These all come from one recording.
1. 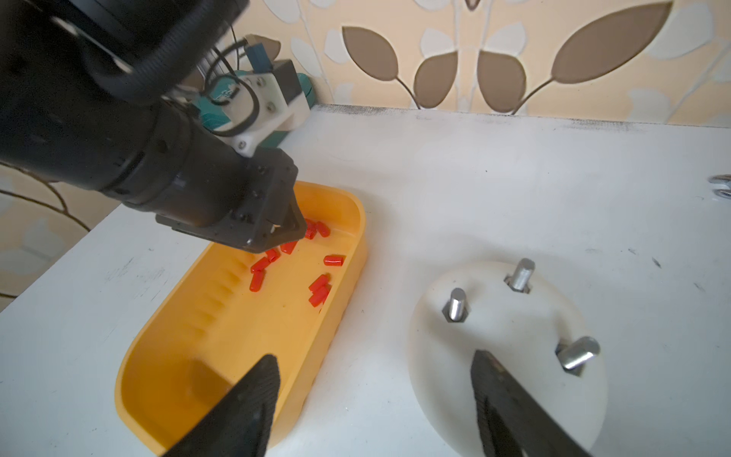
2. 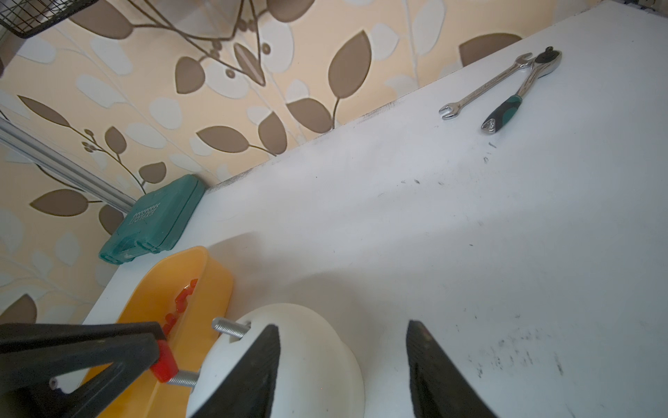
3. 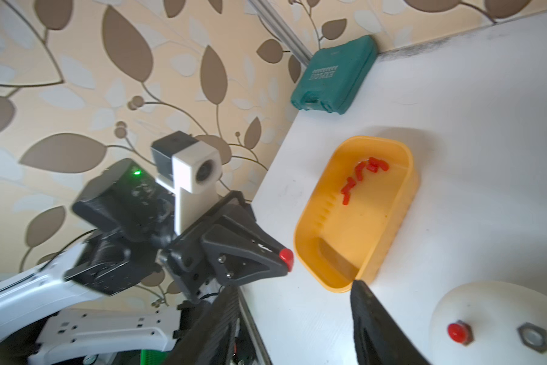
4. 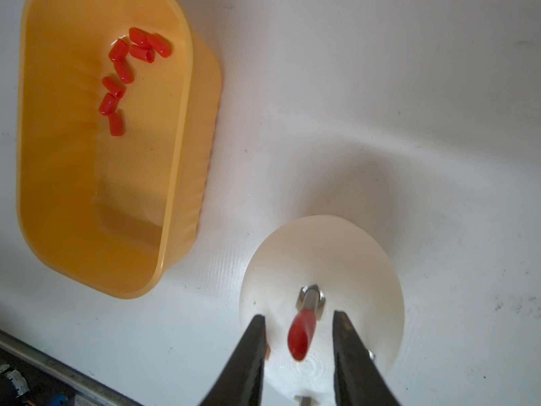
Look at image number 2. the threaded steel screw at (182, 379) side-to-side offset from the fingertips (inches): left: 5
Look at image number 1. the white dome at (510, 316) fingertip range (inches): 3
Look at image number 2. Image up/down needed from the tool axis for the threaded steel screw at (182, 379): down
